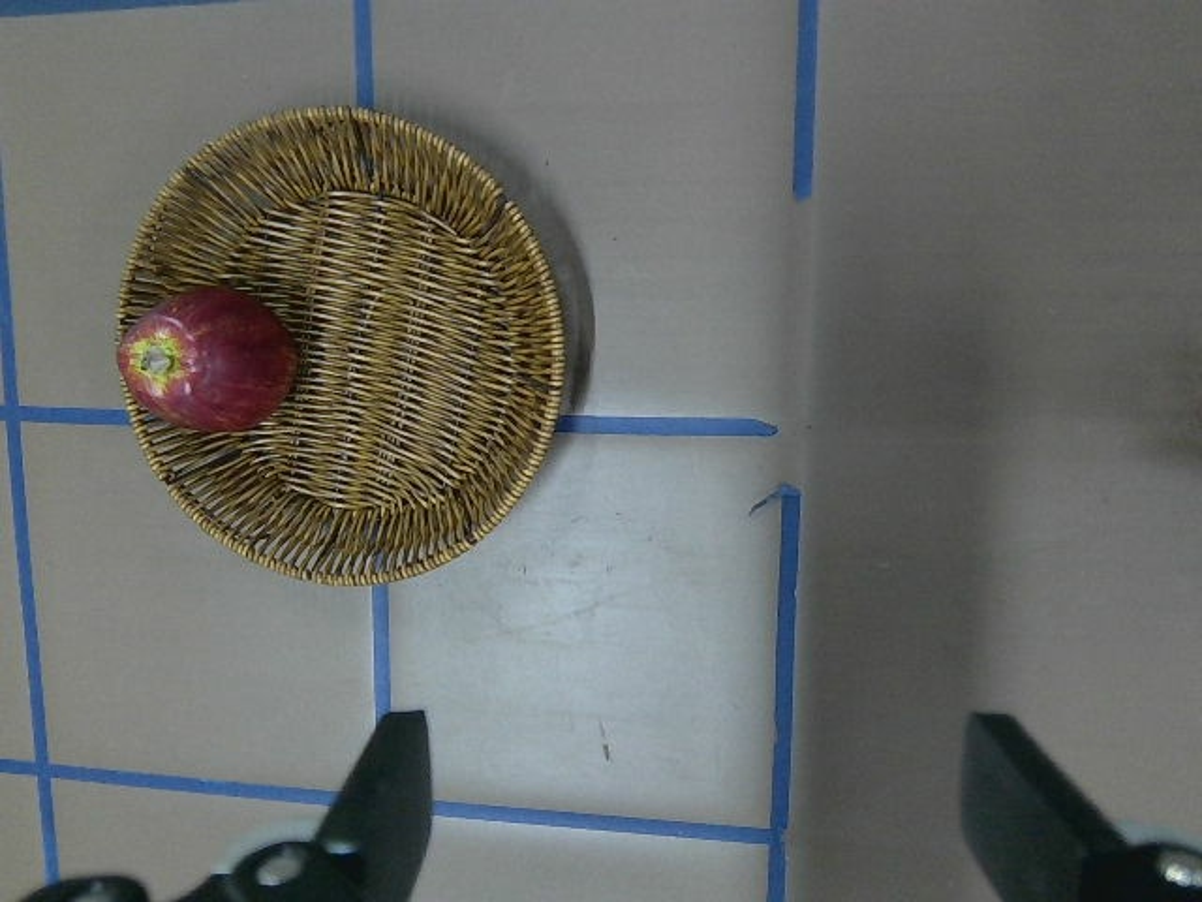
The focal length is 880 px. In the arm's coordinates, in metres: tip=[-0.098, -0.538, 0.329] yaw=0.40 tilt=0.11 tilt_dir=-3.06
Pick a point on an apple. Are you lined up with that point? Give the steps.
Apple: pixel (207, 361)
Where the gripper would land: (714, 418)
Error right in the picture ≈ -0.247 m
Error up in the picture ≈ 0.037 m
Picture right, in the arm's axes = (cos(yaw), sin(yaw)) = (cos(0.40), sin(0.40)) = (0.921, 0.389)
Picture up, in the arm's axes = (-sin(yaw), cos(yaw)) = (-0.389, 0.921)
Move = error right × picture right + error up × picture up = -0.247 × (0.921, 0.389) + 0.037 × (-0.389, 0.921) = (-0.242, -0.062) m
Goal = tip + move = (-0.098, -0.538) + (-0.242, -0.062) = (-0.340, -0.600) m
Length of the move = √((-0.242)² + (-0.062)²) = 0.250 m
Lined up (within 0.02 m)? 0.250 ≥ 0.02, so no
